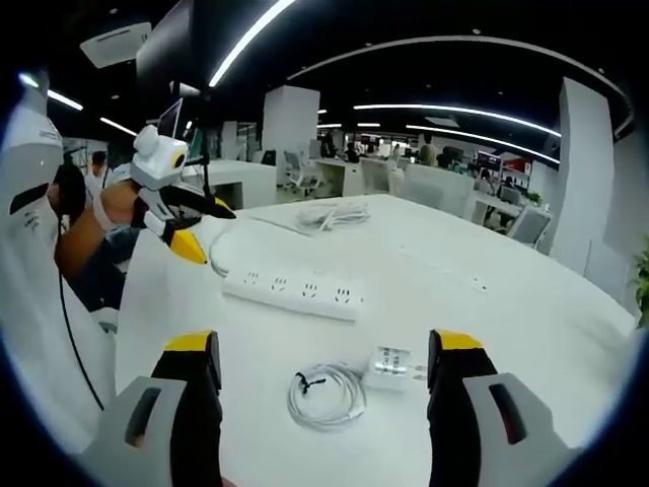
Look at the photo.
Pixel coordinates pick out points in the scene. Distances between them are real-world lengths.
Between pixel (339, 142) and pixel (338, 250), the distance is 5.10 m.
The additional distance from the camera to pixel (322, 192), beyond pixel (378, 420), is 3.40 m.
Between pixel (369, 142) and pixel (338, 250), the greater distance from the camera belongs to pixel (369, 142).
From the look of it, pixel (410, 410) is 0.15 m from the camera.
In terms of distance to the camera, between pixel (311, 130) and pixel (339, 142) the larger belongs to pixel (339, 142).
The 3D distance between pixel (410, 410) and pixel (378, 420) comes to 0.03 m.
